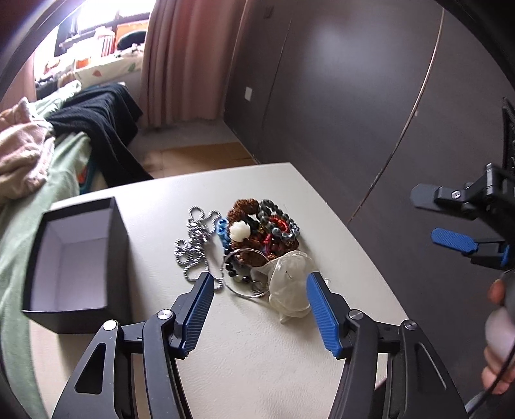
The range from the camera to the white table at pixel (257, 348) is 14 cm.
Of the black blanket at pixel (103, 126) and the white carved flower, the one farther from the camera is the black blanket.
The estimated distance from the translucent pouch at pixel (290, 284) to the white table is 6 cm.
